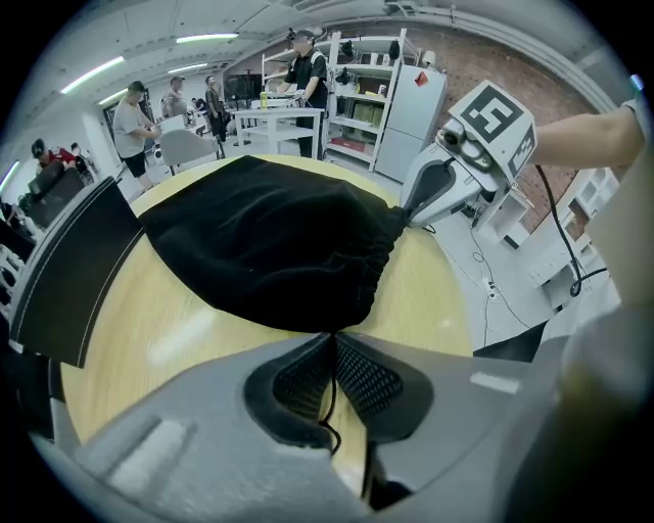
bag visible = yep
